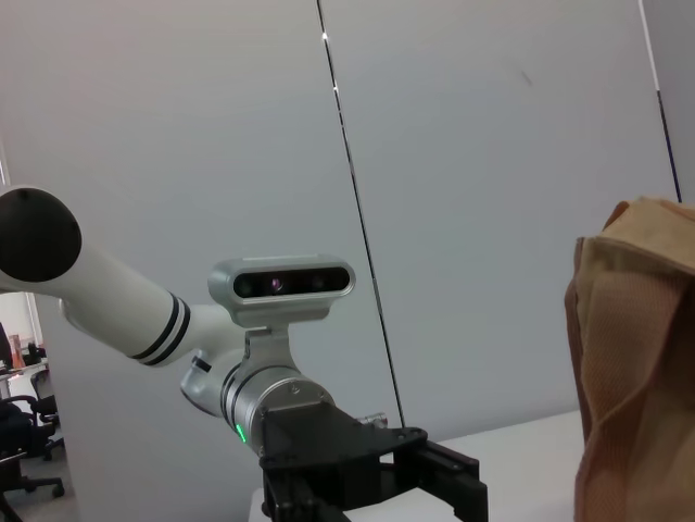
Operator: I want to know how far the point at (x=646, y=81) is from the camera. Measure in millimetres.
Robot: 884 millimetres
Operator: I want to know how far the point at (x=596, y=131) is from the camera. Measure in millimetres.
Robot: 875 millimetres
Operator: I want to know how far the point at (x=408, y=111) is from the camera. Measure in millimetres.
Robot: 857 millimetres
Operator: I want to know how far the point at (x=432, y=287) is from the camera. Measure in millimetres.
Robot: 849 millimetres
Operator: I want to know how far the point at (x=184, y=297) is from the camera. Measure in millimetres.
Robot: 822 millimetres
